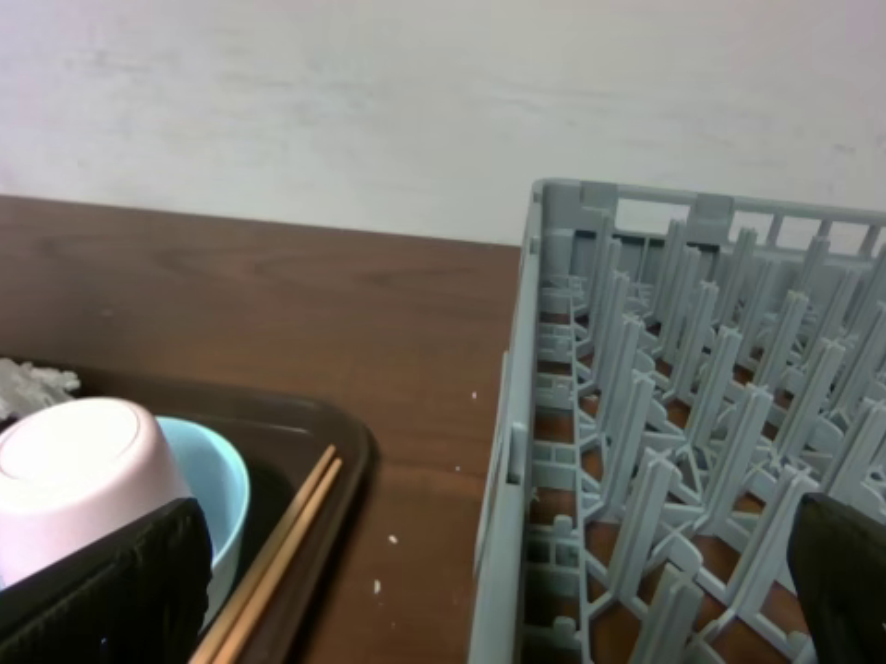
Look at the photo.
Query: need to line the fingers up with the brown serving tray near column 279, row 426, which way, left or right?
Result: Left, as far as I can tell.
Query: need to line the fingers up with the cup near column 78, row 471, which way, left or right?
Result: Left, as far as I can tell.
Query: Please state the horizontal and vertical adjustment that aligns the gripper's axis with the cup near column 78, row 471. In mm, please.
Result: Move the gripper 140 mm left and 58 mm down.
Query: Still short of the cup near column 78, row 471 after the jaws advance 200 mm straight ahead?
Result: nope
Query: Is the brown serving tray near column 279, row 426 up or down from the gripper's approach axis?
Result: It's down in the gripper's frame.
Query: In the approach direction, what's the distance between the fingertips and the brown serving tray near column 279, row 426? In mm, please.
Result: The brown serving tray near column 279, row 426 is 230 mm ahead.
